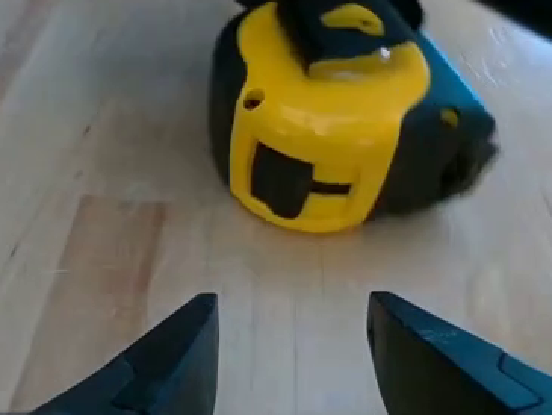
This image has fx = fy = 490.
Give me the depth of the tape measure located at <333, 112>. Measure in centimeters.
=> ~14.4 cm.
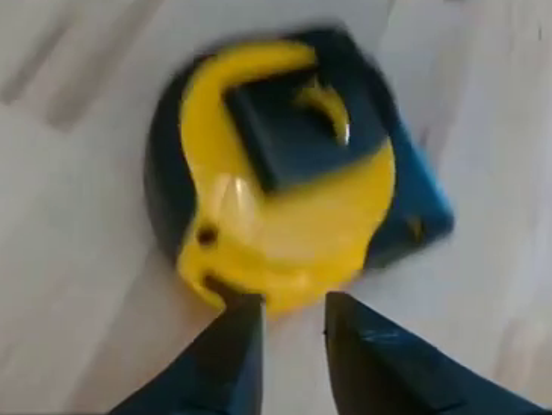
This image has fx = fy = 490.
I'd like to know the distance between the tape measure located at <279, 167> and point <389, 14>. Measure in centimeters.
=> ~14.4 cm.
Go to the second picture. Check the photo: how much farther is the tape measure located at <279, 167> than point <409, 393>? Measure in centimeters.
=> ~5.9 cm.
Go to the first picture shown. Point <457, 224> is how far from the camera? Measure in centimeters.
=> ~18.3 cm.
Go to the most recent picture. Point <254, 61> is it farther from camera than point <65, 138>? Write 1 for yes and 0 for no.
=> 0
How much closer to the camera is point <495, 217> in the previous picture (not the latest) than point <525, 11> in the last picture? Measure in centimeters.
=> 7.0 cm.
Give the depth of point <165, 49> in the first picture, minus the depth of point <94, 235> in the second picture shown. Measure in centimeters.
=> 6.8 cm.
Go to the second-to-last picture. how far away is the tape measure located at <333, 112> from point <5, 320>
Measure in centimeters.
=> ~11.3 cm.
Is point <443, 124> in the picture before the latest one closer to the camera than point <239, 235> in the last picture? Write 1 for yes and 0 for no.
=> 0
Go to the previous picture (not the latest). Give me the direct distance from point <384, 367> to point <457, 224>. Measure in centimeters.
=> ~10.1 cm.
